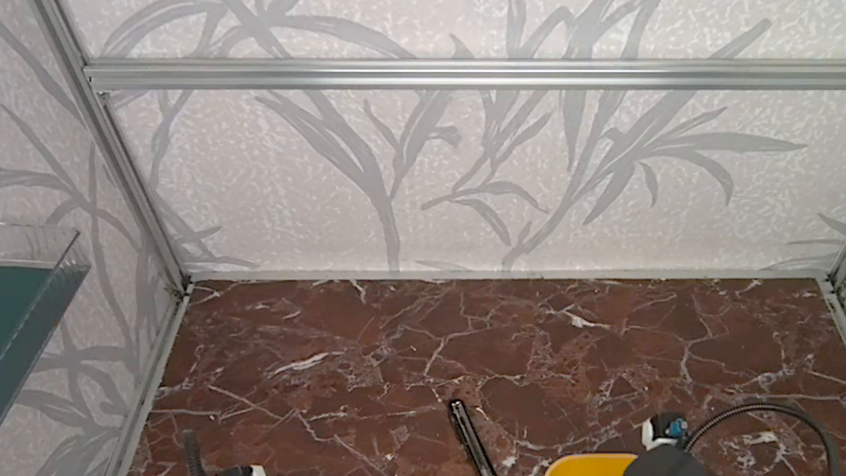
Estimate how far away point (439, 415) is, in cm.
105.3
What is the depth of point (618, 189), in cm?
115.5
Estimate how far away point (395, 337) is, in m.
1.16
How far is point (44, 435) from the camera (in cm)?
91.8
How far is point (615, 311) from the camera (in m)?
1.19
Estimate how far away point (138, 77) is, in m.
0.95
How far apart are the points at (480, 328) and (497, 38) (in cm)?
45.0
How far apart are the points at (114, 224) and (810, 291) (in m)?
1.17
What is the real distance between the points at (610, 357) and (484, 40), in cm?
51.9
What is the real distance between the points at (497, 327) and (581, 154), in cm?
31.0
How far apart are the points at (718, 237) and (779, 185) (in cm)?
12.9
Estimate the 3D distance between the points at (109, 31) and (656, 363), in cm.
92.0
